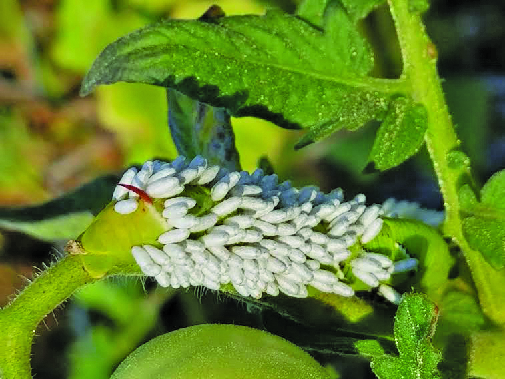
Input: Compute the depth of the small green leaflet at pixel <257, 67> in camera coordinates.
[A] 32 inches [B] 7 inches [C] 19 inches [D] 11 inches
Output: [B] 7 inches
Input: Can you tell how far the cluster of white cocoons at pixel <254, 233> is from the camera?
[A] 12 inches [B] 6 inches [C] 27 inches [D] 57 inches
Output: [B] 6 inches
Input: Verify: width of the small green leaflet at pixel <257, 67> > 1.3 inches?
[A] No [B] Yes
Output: [A] No
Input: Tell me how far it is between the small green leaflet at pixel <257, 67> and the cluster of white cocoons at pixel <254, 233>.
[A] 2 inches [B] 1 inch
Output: [B] 1 inch
